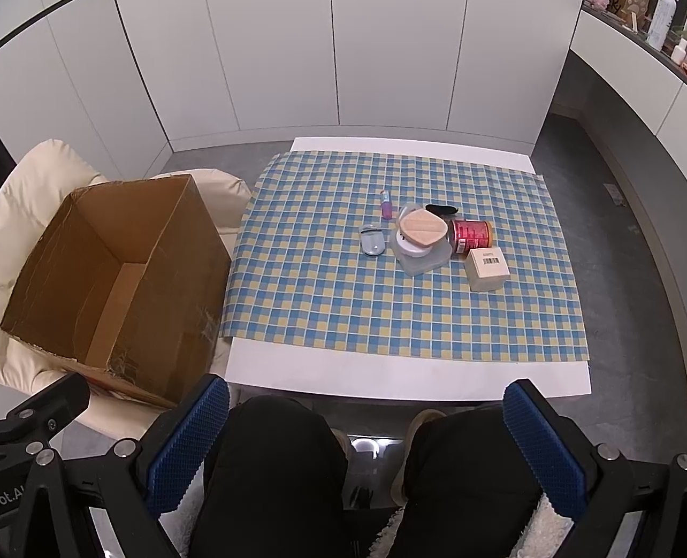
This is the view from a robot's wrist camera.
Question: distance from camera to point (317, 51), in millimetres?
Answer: About 1040 mm.

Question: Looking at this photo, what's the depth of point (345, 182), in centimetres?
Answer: That's 61.6 cm.

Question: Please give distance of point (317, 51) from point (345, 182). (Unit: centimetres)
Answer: 80.9 cm or so.

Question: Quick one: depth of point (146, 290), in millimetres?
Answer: Close to 321 mm.

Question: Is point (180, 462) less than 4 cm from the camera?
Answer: no

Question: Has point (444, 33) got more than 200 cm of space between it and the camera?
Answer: no

